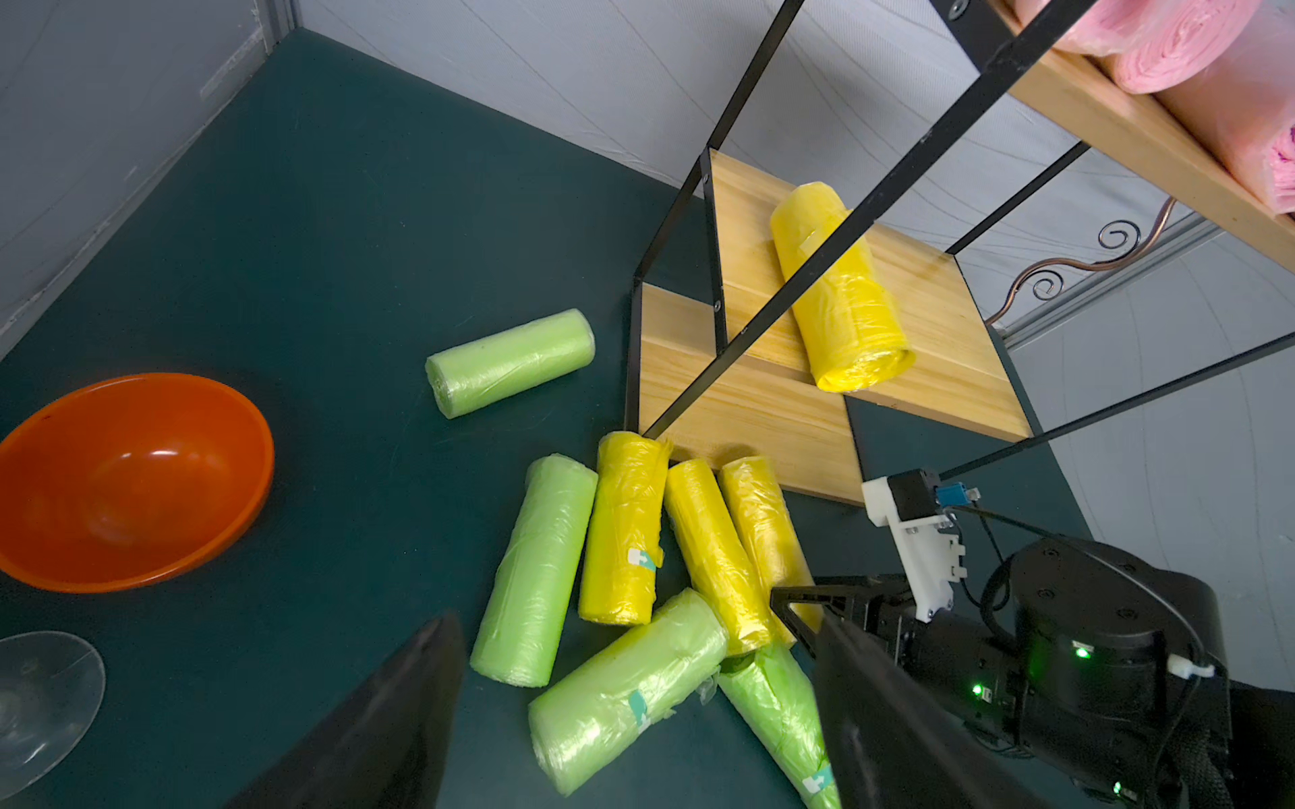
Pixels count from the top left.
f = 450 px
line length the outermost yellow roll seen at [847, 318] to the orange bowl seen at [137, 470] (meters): 0.42
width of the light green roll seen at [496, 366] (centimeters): 5
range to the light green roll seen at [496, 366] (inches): 14
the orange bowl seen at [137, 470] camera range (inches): 10
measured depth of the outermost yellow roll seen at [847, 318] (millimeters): 270
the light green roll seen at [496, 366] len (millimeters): 138
